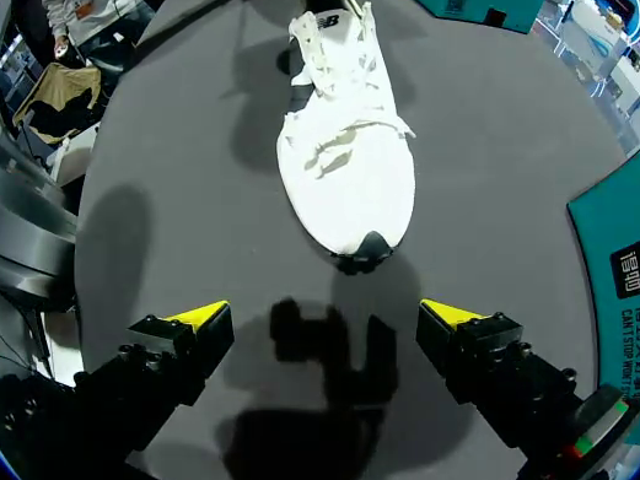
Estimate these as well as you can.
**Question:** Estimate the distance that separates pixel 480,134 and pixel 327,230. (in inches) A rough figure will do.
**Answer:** 9 inches

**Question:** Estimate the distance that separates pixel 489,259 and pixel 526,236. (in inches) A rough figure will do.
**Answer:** 2 inches

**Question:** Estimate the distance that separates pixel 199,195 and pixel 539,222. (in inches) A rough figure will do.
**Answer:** 14 inches

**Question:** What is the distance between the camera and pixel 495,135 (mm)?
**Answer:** 238 millimetres

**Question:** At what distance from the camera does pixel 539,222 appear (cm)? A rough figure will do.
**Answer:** 21 centimetres

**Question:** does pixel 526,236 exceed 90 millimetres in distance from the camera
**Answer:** Yes

